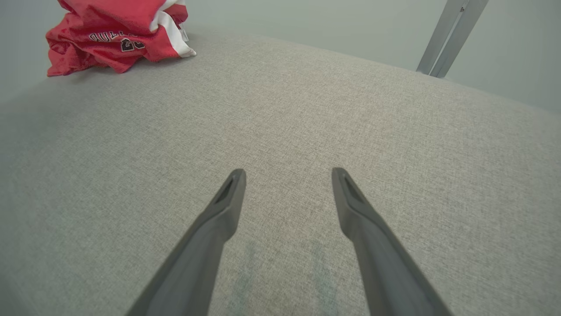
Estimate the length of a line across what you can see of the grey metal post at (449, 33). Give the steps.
Real size ≈ 7.6 cm
Endpoints: (435, 27), (465, 41)
Size in pixels = √((465 - 435)² + (41 - 27)²) = 33 px
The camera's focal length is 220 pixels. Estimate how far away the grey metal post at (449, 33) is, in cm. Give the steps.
Distance = focal length · real size / size in pixels = 220 · 7.6 / 33 = 50.7 cm
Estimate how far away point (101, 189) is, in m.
0.197
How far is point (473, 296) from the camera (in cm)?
13.3
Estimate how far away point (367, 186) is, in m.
0.184
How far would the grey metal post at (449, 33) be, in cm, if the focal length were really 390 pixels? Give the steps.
Distance = focal length · real size / size in pixels = 390 · 7.6 / 33 = 89.8 cm
